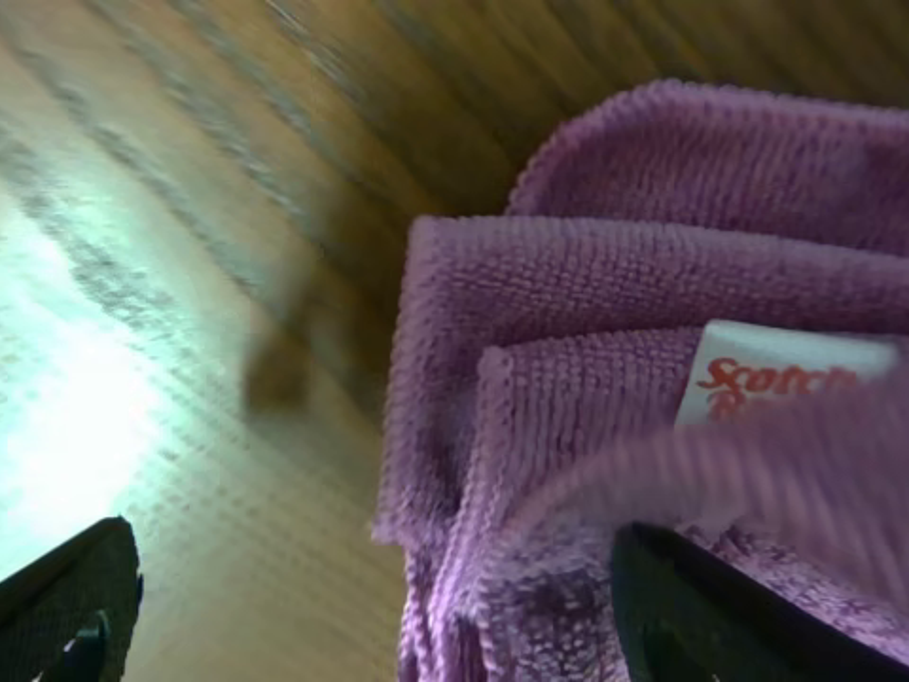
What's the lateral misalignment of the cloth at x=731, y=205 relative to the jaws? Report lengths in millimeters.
right 60 millimetres
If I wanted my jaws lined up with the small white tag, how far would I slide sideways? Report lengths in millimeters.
right 58 millimetres
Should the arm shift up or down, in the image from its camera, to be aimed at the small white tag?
up
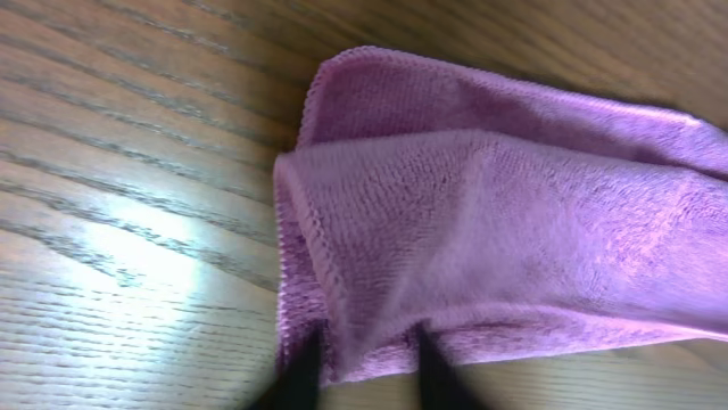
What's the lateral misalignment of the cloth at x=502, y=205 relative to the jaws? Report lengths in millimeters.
right 55 millimetres
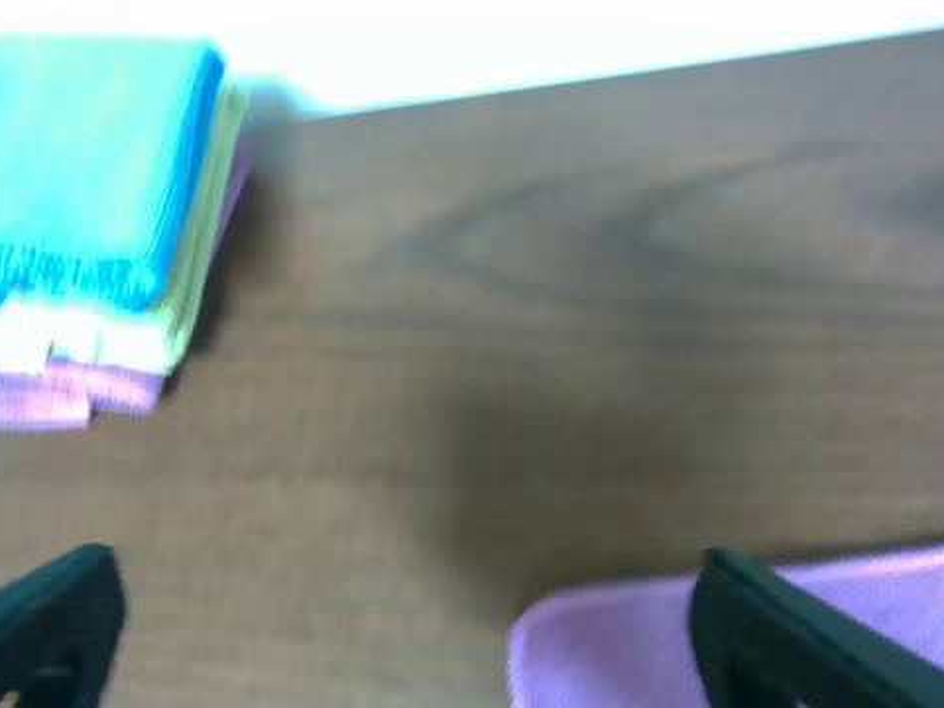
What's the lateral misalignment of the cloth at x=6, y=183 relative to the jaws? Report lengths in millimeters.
left 155 millimetres
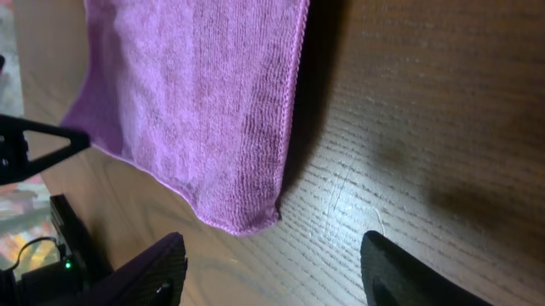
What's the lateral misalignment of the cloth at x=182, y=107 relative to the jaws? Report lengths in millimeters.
left 66 millimetres
